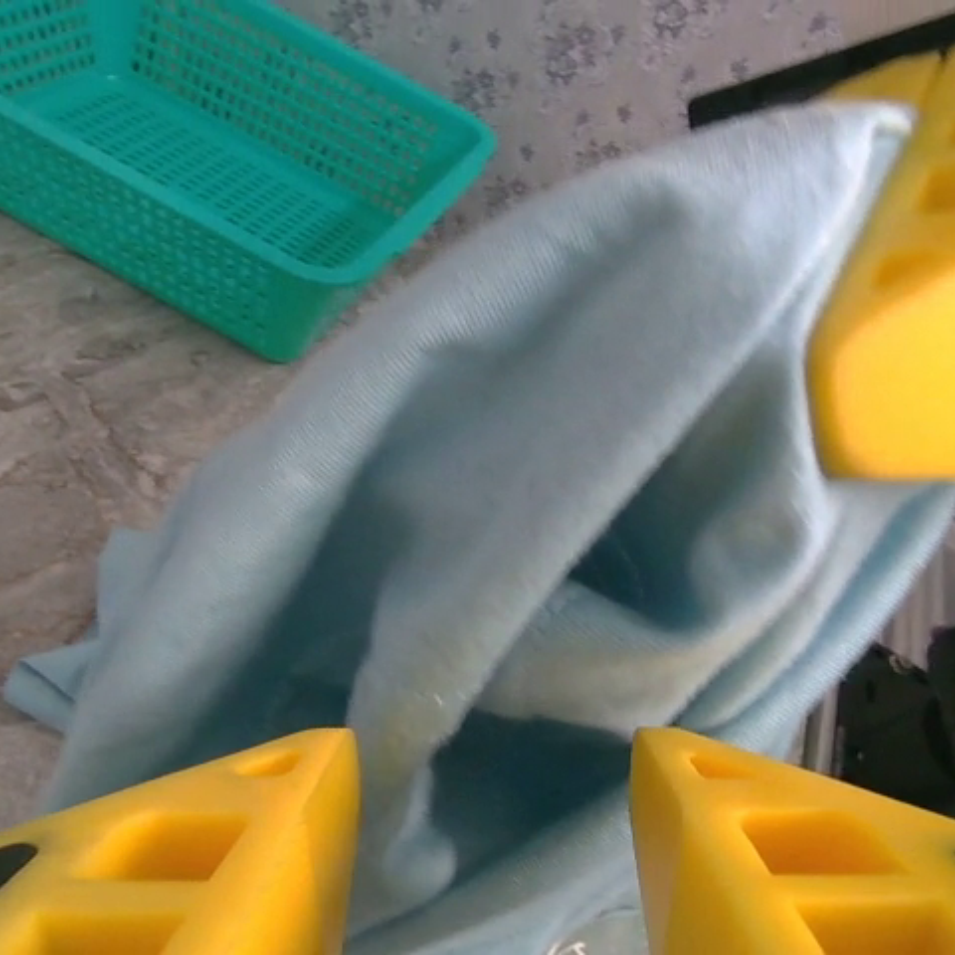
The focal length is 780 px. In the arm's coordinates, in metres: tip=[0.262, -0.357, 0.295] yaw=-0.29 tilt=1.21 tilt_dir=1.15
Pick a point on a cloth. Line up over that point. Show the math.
Cloth: at (534, 526)
Spot straight below the gripper: (459, 812)
Offset right in the picture ≈ -0.005 m (measured parallel to the ground, though from here the point appears right of the landing spot)
Offset up in the picture ≈ 0.015 m
Picture right, in the arm's axes = (cos(yaw), sin(yaw)) = (cos(-0.29), sin(-0.29)) = (0.958, -0.286)
Picture up, in the arm's axes = (-sin(yaw), cos(yaw)) = (0.286, 0.958)
Move = offset right × picture right + offset up × picture up = -0.005 × (0.958, -0.286) + 0.015 × (0.286, 0.958) = (-0.001, 0.016) m
Target = tip + move = (0.262, -0.357) + (-0.001, 0.016) = (0.261, -0.341) m
Distance to move = √((-0.001)² + 0.016²) = 0.016 m
Already lined up (within 0.02 m)? 0.016 < 0.02, so yes
